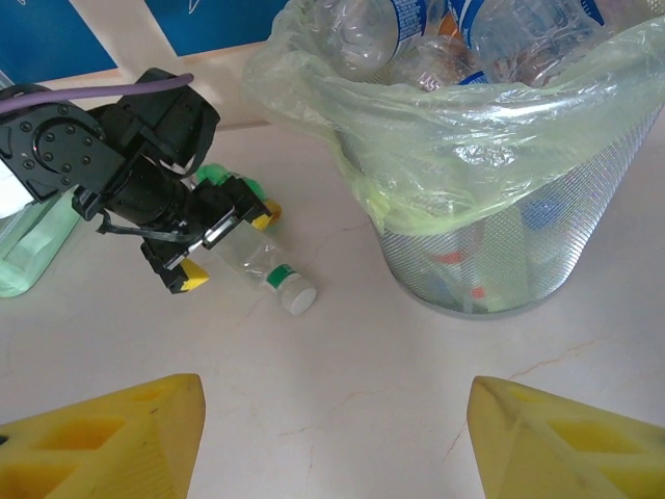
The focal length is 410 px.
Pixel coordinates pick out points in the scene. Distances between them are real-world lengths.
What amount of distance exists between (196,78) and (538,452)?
2.483 ft

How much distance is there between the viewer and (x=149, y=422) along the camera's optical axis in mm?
69

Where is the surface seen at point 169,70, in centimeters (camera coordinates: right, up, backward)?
(-27.4, 30.5, -69.0)

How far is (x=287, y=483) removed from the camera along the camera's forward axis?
380 mm

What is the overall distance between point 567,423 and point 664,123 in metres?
0.585

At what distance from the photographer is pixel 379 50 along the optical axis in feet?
0.916

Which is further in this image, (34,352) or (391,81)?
(34,352)

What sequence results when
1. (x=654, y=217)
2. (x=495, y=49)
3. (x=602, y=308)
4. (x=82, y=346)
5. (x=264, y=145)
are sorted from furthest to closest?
(x=264, y=145) > (x=82, y=346) > (x=654, y=217) > (x=602, y=308) > (x=495, y=49)

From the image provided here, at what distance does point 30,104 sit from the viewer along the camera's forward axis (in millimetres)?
276

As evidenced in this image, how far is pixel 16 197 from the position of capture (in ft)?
0.916

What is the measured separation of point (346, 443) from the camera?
0.386m

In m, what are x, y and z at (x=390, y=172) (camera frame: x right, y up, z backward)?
(0.037, 0.048, -0.251)

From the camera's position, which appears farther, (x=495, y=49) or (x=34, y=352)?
(x=34, y=352)

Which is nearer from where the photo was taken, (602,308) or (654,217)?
(602,308)

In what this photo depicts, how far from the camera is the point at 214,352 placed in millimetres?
481

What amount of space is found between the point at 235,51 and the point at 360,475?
609mm

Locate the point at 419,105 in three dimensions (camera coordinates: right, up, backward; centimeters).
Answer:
(4.2, 6.8, -19.2)

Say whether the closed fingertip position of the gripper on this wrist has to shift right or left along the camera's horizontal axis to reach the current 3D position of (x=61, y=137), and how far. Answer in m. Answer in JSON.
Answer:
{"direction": "left", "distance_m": 0.190}

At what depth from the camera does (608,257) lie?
420mm

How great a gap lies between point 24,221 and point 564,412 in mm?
738

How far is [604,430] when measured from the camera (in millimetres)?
70

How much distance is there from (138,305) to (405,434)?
0.387 m

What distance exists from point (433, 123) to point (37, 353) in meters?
0.611

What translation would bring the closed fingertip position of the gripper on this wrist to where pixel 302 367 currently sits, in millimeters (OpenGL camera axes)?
(-31, -94, -347)

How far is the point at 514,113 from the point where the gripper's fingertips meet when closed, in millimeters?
150

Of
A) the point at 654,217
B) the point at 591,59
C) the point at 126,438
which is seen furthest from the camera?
the point at 654,217

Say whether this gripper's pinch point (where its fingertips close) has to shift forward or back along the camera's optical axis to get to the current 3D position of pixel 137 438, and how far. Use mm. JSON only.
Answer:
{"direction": "back", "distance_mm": 29}
